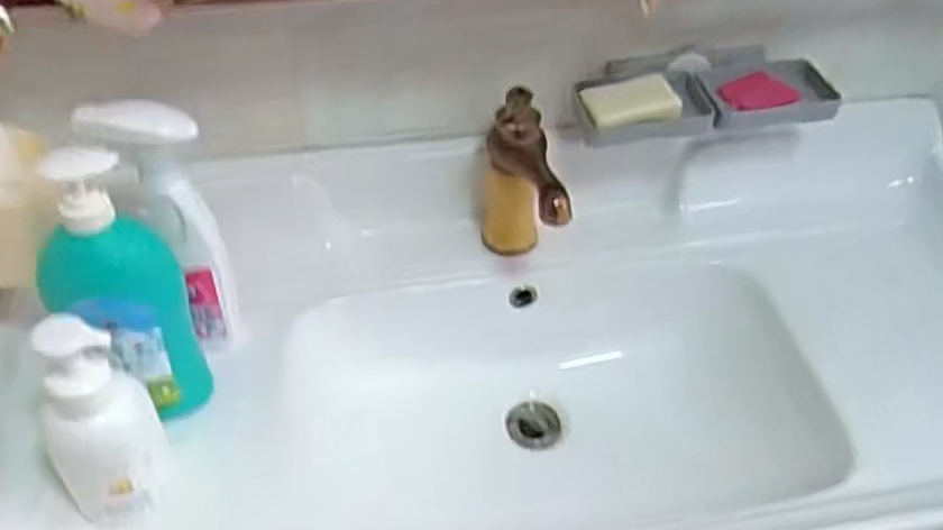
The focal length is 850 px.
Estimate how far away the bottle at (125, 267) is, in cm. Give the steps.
Endpoints: (44, 156), (190, 413)
Physical size ≈ 24.3 cm
Apparent size = √((190 - 44)² + (413 - 156)²) = 296 px
Depth = focal length · physical size / apparent size = 850 · 24.3 / 296 = 69.8 cm
